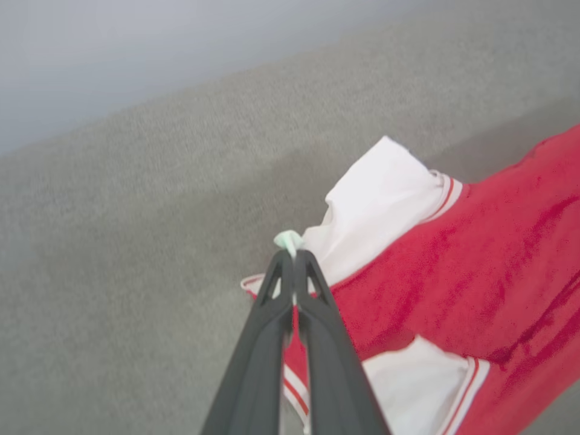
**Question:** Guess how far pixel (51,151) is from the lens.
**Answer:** 280 mm.

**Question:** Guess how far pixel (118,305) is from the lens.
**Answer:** 236 mm.

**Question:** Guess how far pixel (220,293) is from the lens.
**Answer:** 243 mm.

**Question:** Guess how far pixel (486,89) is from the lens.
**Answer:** 338 mm.

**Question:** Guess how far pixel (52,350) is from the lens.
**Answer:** 226 mm.

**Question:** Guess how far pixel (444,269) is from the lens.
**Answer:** 226 mm.

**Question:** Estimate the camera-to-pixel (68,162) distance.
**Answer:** 275 mm.

